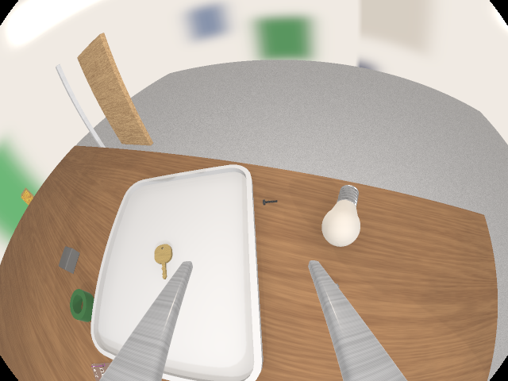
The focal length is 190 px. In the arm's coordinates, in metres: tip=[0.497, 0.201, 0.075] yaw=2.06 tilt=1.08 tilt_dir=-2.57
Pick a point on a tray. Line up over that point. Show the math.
Tray: pixel (216, 282)
Going straight down, the gripper lands at: (265, 293)
Offset right in the image ≈ -0.055 m
Offset up in the image ≈ 0.012 m
Image right, in the arm's axes = (cos(yaw), sin(yaw)) = (cos(2.06), sin(2.06)) = (-0.470, 0.883)
Image up, in the arm's axes = (-sin(yaw), cos(yaw)) = (-0.883, -0.470)
Move = offset right × image right + offset up × image up = -0.055 × (-0.470, 0.883) + 0.012 × (-0.883, -0.470) = (0.015, -0.054) m
New position = tip + move = (0.497, 0.201) + (0.015, -0.054) = (0.512, 0.147) m
Length of the move = √(0.015² + (-0.054)²) = 0.056 m
Already lined up (within 0.02 m)? 0.056 ≥ 0.02, so no
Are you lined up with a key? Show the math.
Key: pixel (163, 257)
Going straight down, the gripper lands at: (265, 293)
Offset right in the image ≈ -0.128 m
Offset up in the image ≈ 0.040 m
Image right, in the arm's axes = (cos(yaw), sin(yaw)) = (cos(2.06), sin(2.06)) = (-0.470, 0.883)
Image up, in the arm's axes = (-sin(yaw), cos(yaw)) = (-0.883, -0.470)
Move = offset right × image right + offset up × image up = -0.128 × (-0.470, 0.883) + 0.040 × (-0.883, -0.470) = (0.025, -0.132) m
New position = tip + move = (0.497, 0.201) + (0.025, -0.132) = (0.522, 0.069) m
Length of the move = √(0.025² + (-0.132)²) = 0.134 m
Lined up (within 0.02 m)? 0.134 ≥ 0.02, so no
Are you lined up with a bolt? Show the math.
Bolt: pixel (268, 202)
Going straight down, the gripper lands at: (265, 293)
Offset right in the image ≈ 0.009 m
Offset up in the image ≈ 0.117 m
Image right, in the arm's axes = (cos(yaw), sin(yaw)) = (cos(2.06), sin(2.06)) = (-0.470, 0.883)
Image up, in the arm's axes = (-sin(yaw), cos(yaw)) = (-0.883, -0.470)
Move = offset right × image right + offset up × image up = 0.009 × (-0.470, 0.883) + 0.117 × (-0.883, -0.470) = (-0.108, -0.047) m
New position = tip + move = (0.497, 0.201) + (-0.108, -0.047) = (0.389, 0.154) m
Length of the move = √((-0.108)² + (-0.047)²) = 0.118 m
Lined up (within 0.02 m)? 0.118 ≥ 0.02, so no
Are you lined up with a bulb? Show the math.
Bulb: pixel (343, 218)
Going straight down, the gripper lands at: (265, 293)
Offset right in the image ≈ 0.086 m
Offset up in the image ≈ 0.059 m
Image right, in the arm's axes = (cos(yaw), sin(yaw)) = (cos(2.06), sin(2.06)) = (-0.470, 0.883)
Image up, in the arm's axes = (-sin(yaw), cos(yaw)) = (-0.883, -0.470)
Move = offset right × image right + offset up × image up = 0.086 × (-0.470, 0.883) + 0.059 × (-0.883, -0.470) = (-0.093, 0.048) m
New position = tip + move = (0.497, 0.201) + (-0.093, 0.048) = (0.404, 0.249) m
Length of the move = √((-0.093)² + 0.048²) = 0.105 m
Lined up (within 0.02 m)? 0.105 ≥ 0.02, so no
